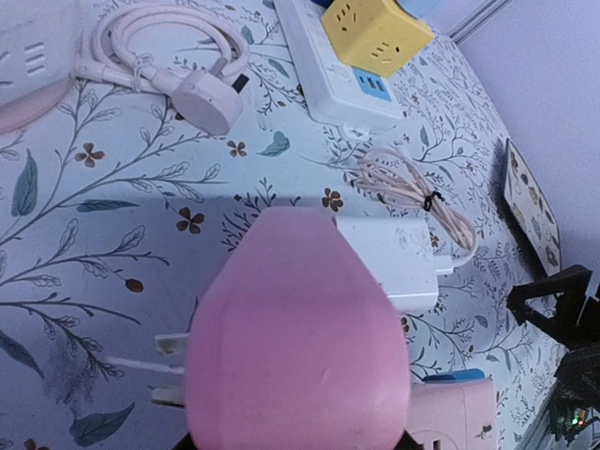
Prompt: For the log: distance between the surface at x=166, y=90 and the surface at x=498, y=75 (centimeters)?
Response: Best guess: 74.8 cm.

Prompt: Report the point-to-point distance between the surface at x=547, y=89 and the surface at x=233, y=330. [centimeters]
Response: They're about 76.7 cm apart.

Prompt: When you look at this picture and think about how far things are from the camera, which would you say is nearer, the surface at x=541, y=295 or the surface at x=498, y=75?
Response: The surface at x=541, y=295.

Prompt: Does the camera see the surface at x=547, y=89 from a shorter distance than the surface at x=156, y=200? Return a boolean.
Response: false

